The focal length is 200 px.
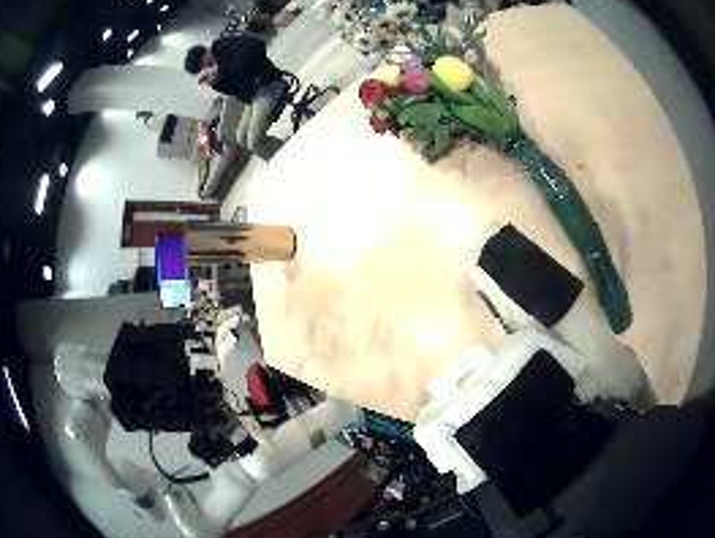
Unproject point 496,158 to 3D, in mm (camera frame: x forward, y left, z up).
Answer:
(240, -205, 164)

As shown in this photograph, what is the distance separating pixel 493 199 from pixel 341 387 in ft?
1.809

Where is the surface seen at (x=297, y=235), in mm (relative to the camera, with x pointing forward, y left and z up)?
(596, 180, 101)

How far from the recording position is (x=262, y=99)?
1.217m

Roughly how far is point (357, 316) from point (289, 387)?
6.650 ft

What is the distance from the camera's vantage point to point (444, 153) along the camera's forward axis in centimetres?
29.4

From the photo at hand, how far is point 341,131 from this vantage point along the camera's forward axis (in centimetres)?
45.1

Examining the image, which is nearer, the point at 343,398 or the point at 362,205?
the point at 362,205

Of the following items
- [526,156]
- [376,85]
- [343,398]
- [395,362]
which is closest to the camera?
[526,156]

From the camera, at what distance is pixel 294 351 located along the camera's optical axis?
2.162 ft

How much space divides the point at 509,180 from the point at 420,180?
0.490ft

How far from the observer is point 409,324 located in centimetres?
36.6

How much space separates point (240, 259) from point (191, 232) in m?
0.144

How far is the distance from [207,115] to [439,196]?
4.399 metres

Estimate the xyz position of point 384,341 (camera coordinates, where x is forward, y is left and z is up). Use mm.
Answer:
(406, -55, -148)

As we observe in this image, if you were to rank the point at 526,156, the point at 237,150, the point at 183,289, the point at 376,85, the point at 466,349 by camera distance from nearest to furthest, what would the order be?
the point at 526,156 → the point at 376,85 → the point at 466,349 → the point at 183,289 → the point at 237,150

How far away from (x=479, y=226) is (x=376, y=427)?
58.4 centimetres

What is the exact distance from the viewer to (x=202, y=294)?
1879 millimetres

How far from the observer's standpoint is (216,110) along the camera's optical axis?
99.22 inches

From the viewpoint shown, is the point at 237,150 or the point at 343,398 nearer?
the point at 343,398

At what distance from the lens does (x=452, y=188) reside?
29.3 centimetres

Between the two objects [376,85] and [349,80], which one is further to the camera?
[349,80]

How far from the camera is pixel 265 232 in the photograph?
0.530 metres
